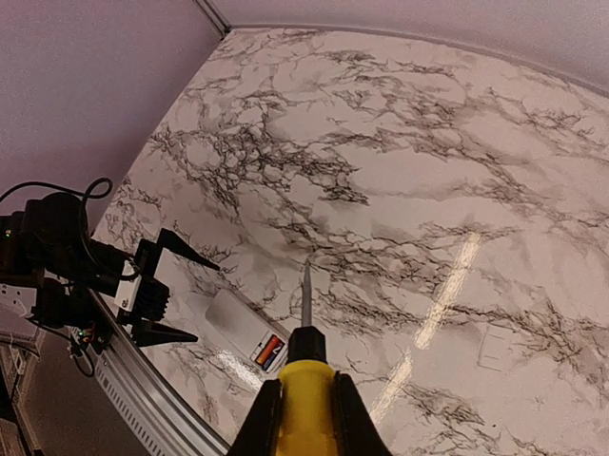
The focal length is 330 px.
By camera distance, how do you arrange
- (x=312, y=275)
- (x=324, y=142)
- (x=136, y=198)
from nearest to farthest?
(x=312, y=275)
(x=324, y=142)
(x=136, y=198)

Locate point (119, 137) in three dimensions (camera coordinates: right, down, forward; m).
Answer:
(-0.437, -0.217, 0.706)

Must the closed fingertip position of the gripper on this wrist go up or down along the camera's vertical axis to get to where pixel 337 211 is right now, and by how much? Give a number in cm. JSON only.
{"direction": "up", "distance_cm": 7.0}

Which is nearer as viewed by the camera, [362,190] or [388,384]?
[388,384]

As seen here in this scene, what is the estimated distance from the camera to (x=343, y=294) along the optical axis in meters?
0.39

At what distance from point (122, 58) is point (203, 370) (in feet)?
2.27

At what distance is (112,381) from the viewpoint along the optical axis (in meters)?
0.50

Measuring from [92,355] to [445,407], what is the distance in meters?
0.63

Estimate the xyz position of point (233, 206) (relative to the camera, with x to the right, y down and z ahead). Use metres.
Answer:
(-0.101, -0.030, 0.514)

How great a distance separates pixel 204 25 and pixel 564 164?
34.80 inches

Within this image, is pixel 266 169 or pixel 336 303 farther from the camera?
pixel 266 169

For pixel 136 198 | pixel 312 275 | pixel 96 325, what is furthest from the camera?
pixel 136 198

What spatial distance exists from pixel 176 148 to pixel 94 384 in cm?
51.4

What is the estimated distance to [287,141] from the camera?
51.6cm

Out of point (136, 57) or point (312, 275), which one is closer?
point (312, 275)

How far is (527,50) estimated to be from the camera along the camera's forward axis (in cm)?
38.2

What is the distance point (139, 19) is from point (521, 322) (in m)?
0.93

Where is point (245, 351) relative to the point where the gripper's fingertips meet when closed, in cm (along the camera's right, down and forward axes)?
(-7.1, 11.3, 31.1)

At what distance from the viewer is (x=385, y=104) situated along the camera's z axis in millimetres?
466

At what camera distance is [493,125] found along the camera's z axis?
15.13 inches

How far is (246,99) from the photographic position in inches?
23.61

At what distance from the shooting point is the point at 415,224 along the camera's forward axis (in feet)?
1.27

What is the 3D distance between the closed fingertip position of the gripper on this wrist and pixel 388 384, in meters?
0.29

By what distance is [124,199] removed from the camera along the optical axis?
657 millimetres

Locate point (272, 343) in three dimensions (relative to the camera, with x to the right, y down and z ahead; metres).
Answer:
(-0.031, 0.148, 0.394)

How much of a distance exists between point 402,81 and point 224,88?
1.219ft

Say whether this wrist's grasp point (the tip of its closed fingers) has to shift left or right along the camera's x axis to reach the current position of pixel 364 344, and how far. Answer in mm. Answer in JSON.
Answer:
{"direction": "right", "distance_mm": 77}
